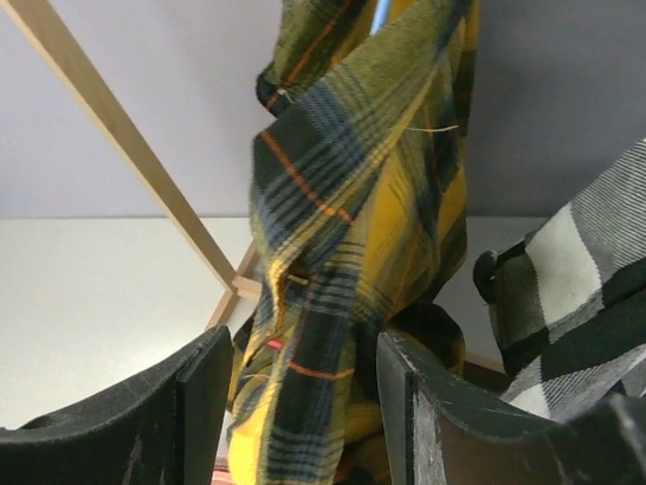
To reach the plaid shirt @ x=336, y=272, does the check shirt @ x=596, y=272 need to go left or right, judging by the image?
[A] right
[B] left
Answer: B
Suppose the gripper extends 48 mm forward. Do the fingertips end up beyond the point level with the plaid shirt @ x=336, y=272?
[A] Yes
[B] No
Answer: A
